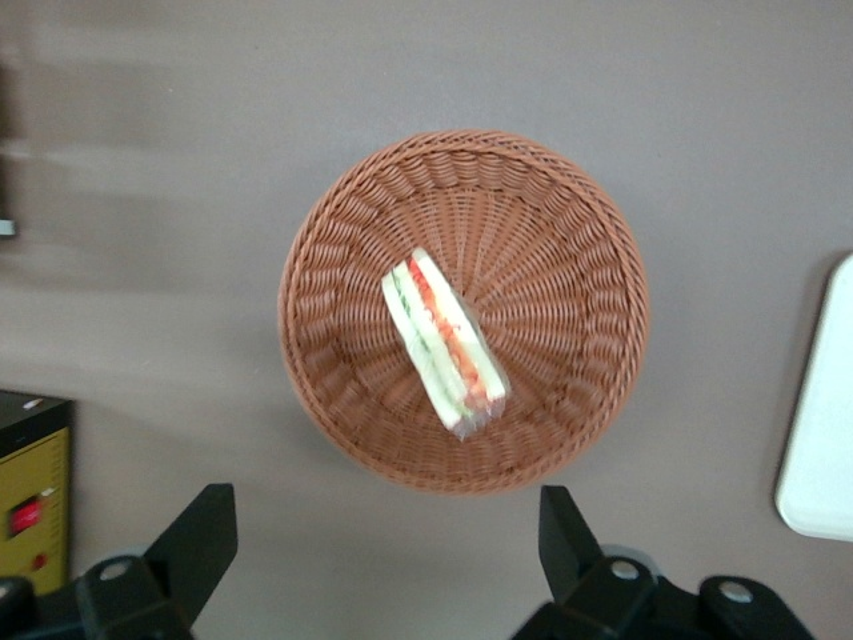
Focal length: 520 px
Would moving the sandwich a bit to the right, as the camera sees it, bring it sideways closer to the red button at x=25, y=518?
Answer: No
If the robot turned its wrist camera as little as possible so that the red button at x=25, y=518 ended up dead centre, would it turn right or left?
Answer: Left
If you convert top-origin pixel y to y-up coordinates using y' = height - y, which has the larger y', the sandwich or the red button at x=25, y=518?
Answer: The sandwich
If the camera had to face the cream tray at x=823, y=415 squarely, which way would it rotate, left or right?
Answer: Right
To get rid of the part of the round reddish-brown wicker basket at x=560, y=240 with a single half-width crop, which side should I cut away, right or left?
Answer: Right
